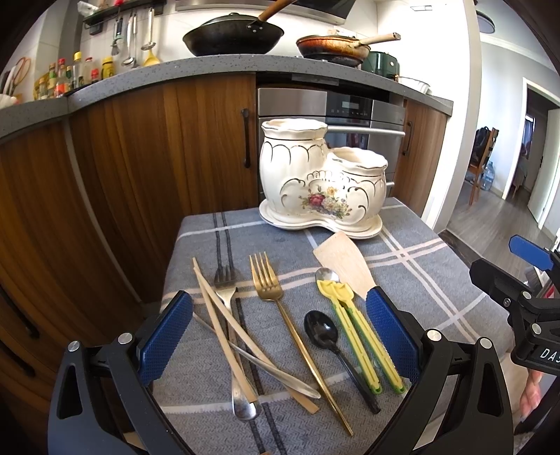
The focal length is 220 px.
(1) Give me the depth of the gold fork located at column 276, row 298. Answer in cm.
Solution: roughly 22.2 cm
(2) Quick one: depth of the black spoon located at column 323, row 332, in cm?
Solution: roughly 17.9 cm
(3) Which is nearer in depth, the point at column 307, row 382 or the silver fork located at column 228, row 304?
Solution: the point at column 307, row 382
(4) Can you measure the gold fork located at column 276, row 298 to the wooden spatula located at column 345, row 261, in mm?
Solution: roughly 93 mm
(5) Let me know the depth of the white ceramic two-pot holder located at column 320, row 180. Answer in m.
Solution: roughly 0.255 m
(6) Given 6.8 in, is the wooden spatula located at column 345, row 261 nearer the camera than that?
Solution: no
